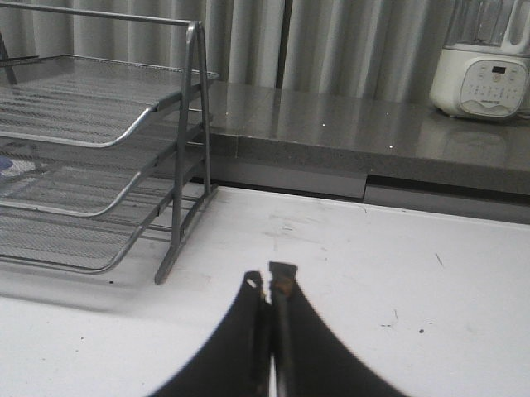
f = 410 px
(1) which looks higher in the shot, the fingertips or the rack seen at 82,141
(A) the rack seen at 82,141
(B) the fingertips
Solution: (A) the rack seen at 82,141
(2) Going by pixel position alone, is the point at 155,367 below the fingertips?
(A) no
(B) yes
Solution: (B) yes
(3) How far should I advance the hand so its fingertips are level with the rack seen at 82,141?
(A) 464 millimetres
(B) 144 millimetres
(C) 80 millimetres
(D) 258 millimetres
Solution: (D) 258 millimetres
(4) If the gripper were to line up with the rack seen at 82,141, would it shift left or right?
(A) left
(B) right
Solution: (A) left
